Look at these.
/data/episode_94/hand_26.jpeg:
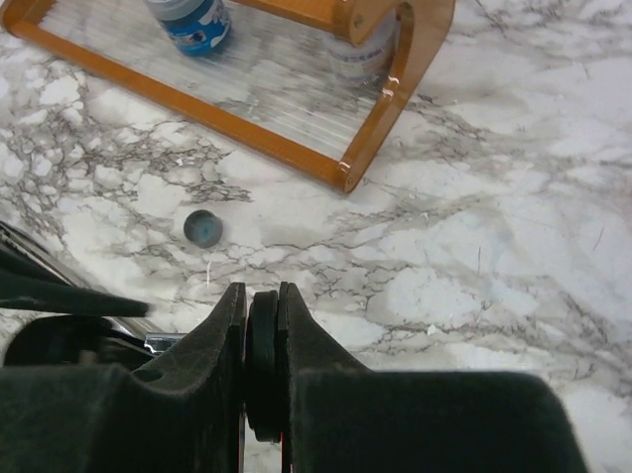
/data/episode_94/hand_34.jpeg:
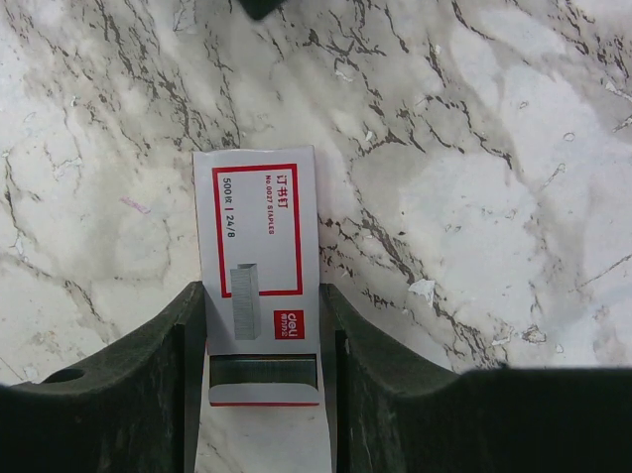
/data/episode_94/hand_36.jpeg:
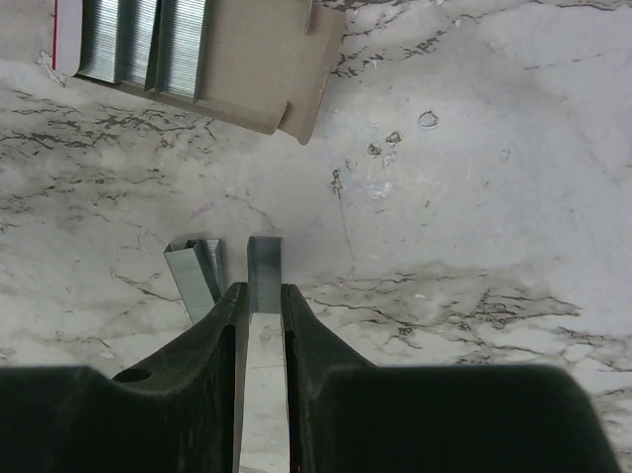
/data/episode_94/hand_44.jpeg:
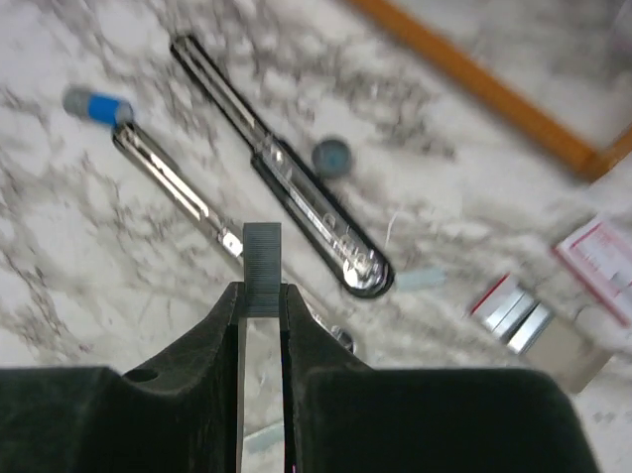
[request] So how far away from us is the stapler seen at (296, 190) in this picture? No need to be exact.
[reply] Roughly 0.34 m.
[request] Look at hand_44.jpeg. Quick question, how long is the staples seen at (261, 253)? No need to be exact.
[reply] Roughly 0.03 m.
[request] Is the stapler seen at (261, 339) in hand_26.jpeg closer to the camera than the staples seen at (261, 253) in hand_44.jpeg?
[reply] Yep.
